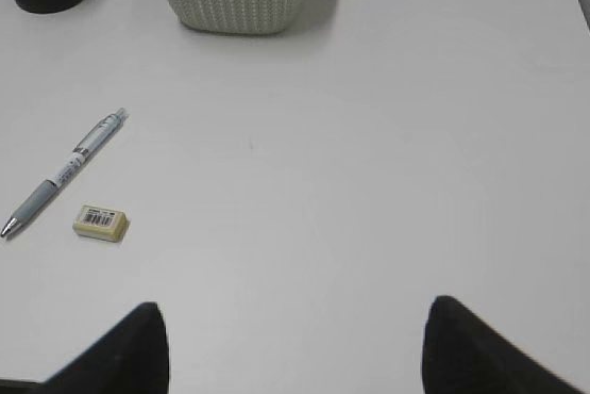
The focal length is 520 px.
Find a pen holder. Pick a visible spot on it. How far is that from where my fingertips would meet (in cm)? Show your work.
Where the fingertips would meet: pixel (299, 341), depth ≈ 12.1 cm
Pen holder: pixel (220, 14), depth ≈ 49.3 cm
Forward = object depth − fingertip depth = 49.3 − 12.1 = 37.2 cm
Right of the fingertips ≈ -7.7 cm
Down from the fingertips ≈ -22.9 cm
Total distance = √(forward² + right² + down²) = √(37.2² + (-7.7)² + (-22.9)²) = 44.4 cm
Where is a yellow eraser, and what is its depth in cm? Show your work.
Location: (100, 224)
Opposite edges: (76, 219), (125, 228)
Size in the image = √((125 − 76)² + (228 − 219)²) = 50 px
Real size ≈ 3.5 cm
Distance from the camera = focal length × real size / size in the image = 520 × 3.5 / 50 = 36.4 cm
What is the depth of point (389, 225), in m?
0.396
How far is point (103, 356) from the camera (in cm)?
9.2
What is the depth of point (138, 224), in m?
0.397
